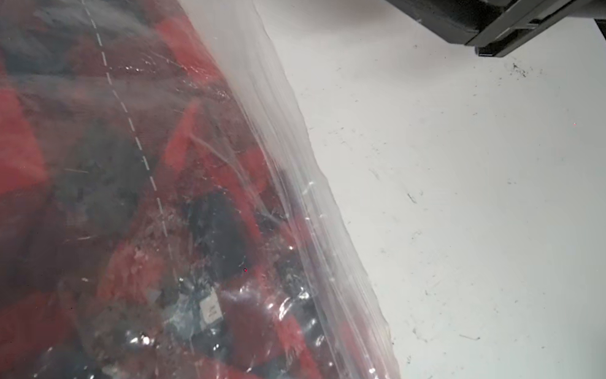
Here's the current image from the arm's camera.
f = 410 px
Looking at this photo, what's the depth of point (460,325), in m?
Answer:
Approximately 0.29 m
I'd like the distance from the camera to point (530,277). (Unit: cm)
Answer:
Approximately 34 cm
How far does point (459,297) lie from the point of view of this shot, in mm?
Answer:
Approximately 295 mm
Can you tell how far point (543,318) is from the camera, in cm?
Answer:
Approximately 33 cm
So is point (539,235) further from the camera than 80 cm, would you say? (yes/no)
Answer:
No
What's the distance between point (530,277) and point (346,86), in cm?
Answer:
Approximately 19 cm
